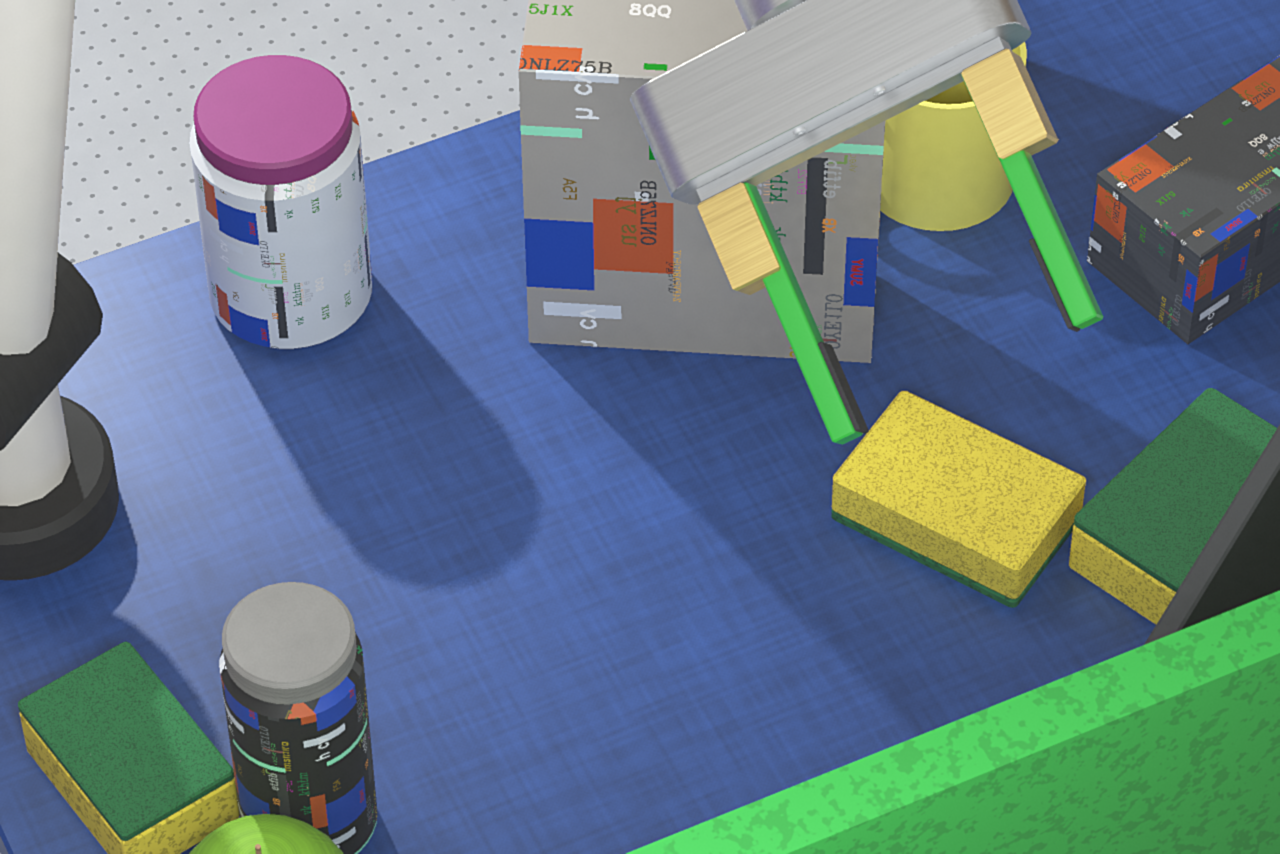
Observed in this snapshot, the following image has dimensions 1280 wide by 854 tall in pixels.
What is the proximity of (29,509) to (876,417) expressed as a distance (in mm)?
406

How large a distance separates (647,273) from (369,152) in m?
1.097

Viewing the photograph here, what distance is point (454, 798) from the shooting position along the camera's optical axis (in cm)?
189.3

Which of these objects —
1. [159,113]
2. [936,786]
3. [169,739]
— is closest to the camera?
[936,786]

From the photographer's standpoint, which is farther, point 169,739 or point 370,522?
point 370,522

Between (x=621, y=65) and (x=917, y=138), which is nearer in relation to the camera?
(x=621, y=65)

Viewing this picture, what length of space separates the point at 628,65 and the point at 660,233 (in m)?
0.106

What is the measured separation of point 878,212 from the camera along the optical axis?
1970 mm

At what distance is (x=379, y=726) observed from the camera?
191.8 centimetres

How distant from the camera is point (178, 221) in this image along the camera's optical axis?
304.5 cm

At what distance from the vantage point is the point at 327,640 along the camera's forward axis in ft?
5.814

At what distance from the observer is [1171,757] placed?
1.269m

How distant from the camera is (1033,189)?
1.560 metres

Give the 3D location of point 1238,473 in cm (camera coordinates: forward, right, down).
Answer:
(196.1, 27.8, 2.2)

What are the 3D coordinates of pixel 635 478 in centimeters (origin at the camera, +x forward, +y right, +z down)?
(200.9, -0.2, 2.4)

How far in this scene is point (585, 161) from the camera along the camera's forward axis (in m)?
1.959

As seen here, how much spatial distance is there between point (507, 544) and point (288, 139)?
21.5cm
